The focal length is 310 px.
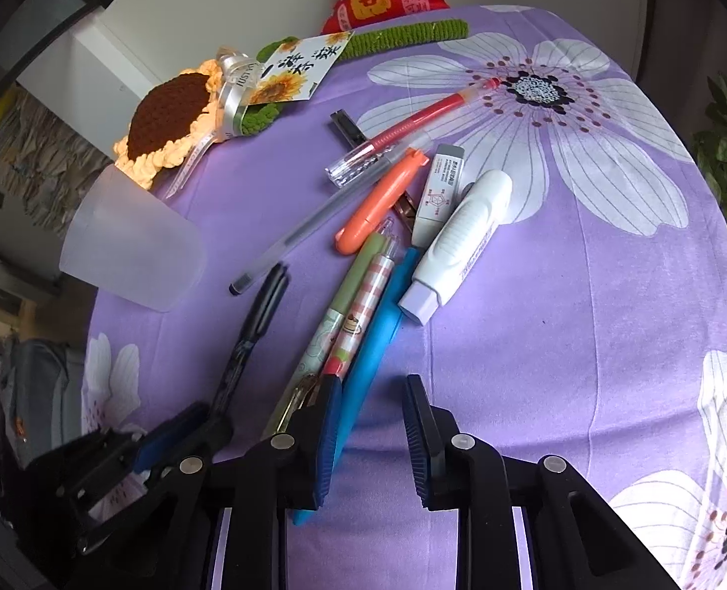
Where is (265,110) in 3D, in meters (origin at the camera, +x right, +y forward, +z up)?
(-0.082, 0.212, 0.153)

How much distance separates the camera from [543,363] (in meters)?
0.109

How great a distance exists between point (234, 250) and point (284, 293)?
0.059m

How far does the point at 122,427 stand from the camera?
0.182 m

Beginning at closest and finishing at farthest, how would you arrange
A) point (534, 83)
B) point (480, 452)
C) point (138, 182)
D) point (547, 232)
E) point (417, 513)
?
point (480, 452) → point (417, 513) → point (547, 232) → point (534, 83) → point (138, 182)

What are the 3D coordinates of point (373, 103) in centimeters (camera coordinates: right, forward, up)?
(0.7, 20.0, 14.4)

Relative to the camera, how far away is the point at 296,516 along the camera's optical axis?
0.116m

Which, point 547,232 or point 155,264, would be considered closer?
point 547,232

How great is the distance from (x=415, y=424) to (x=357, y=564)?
0.088 meters

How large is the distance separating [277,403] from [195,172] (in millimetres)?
241

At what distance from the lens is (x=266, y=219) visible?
0.631 ft

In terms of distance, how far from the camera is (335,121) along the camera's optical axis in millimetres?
193

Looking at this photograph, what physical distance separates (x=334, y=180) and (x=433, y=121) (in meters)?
0.076

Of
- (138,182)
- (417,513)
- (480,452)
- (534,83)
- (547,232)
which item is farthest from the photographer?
(138,182)

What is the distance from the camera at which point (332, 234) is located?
0.168 metres

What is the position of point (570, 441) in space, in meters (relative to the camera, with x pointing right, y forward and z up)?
(0.083, 0.093, -0.058)

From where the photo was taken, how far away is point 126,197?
0.442 ft

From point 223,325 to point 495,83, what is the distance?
0.250 m

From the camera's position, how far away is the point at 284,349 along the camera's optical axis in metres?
0.153

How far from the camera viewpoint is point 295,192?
192 millimetres

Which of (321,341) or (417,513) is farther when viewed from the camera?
(321,341)

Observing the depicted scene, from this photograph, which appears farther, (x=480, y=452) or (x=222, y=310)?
(x=222, y=310)

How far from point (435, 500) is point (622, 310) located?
11.4 cm
